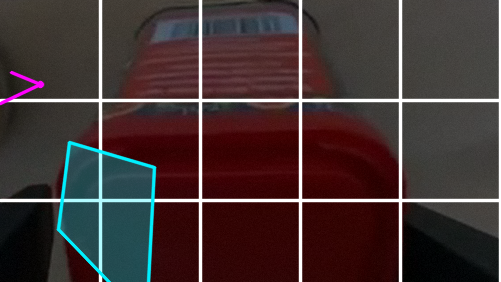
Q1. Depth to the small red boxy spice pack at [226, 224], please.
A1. Approximately 79 millimeters

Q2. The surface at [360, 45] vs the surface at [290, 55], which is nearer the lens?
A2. The surface at [290, 55]

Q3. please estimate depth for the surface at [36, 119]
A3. Approximately 163 millimeters

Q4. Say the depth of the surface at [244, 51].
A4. Approximately 110 millimeters

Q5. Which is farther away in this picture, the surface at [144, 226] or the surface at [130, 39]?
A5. The surface at [130, 39]

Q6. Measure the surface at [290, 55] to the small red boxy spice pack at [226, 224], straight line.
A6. Approximately 39 millimeters

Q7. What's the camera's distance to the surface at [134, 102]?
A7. Approximately 87 millimeters

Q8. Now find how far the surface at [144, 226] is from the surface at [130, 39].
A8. Approximately 87 millimeters

